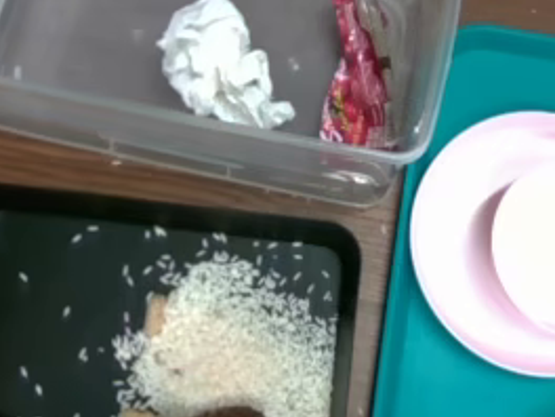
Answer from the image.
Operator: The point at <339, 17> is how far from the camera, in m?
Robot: around 0.486 m
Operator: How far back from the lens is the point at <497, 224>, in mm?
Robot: around 442 mm
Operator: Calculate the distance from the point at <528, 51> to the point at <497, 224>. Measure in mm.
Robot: around 151 mm
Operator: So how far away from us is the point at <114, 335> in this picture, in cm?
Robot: around 46.6 cm
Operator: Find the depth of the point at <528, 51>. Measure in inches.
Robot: around 19.8 in
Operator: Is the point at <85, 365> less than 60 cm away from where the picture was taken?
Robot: yes
